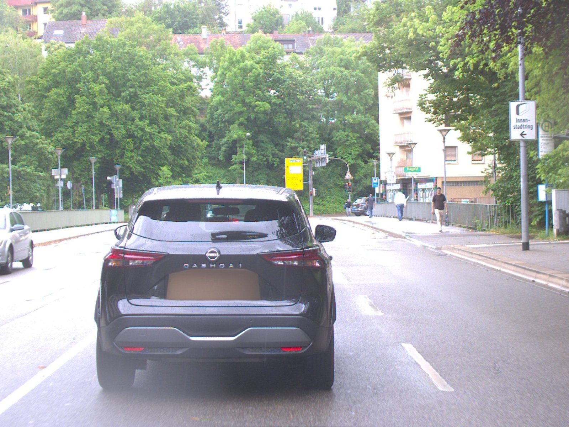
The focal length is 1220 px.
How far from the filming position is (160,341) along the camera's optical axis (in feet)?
27.8

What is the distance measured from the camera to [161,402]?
341 inches

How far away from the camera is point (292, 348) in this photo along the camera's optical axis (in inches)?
333

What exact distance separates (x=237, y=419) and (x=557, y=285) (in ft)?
41.8

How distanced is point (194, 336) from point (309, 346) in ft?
2.65

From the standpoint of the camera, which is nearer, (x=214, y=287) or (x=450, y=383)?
(x=214, y=287)

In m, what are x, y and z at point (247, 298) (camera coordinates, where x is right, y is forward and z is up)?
(-0.26, 8.52, -0.59)

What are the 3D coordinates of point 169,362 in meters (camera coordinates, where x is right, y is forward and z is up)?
(-0.79, 8.45, -1.03)

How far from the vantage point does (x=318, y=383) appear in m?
8.52

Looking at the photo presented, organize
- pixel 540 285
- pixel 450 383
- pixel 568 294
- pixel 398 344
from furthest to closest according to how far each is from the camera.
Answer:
pixel 540 285
pixel 568 294
pixel 398 344
pixel 450 383

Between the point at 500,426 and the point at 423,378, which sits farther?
the point at 423,378

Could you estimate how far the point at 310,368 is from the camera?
889cm

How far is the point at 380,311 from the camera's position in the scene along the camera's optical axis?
15.9 m

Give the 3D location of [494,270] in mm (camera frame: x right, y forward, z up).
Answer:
(4211, 24404, -1135)

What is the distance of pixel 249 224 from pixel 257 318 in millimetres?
652

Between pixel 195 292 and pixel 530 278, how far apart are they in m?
14.5

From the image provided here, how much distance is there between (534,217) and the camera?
42224 millimetres

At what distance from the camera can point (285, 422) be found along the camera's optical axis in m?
8.33

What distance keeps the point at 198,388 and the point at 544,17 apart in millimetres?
14136

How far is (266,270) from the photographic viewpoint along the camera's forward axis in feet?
27.7

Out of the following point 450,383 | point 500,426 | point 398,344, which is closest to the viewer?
point 500,426

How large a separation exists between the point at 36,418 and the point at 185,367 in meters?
1.07

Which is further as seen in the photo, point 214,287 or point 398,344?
point 398,344
